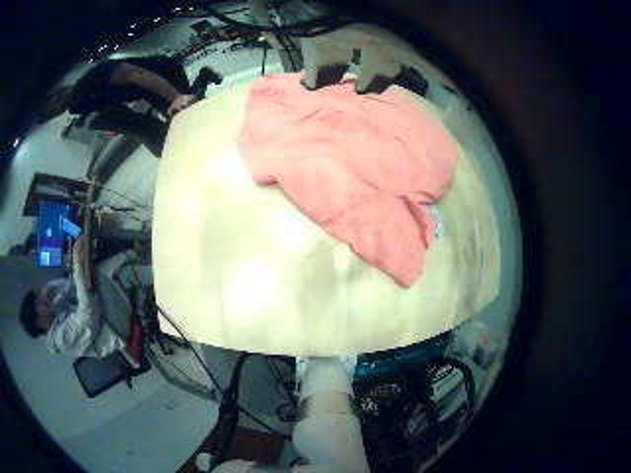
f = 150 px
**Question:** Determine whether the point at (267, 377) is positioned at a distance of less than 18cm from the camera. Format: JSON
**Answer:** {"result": false}

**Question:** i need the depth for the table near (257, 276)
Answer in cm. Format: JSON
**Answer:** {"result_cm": 27.0}

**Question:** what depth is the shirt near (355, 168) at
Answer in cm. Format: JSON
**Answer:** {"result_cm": 20.9}

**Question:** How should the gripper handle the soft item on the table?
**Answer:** Pinch an edge and lift gently.

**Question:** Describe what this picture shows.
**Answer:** A fisheye view shows a crumpled pink cloth on a pale table, with gripper fingers at the top edge, a robot arm at the bottom, and people and a lit screen on the left.

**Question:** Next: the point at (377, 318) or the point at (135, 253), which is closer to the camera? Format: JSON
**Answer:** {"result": "point at (377, 318)"}

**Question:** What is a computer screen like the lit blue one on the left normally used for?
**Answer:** It is used to display information from a computer.

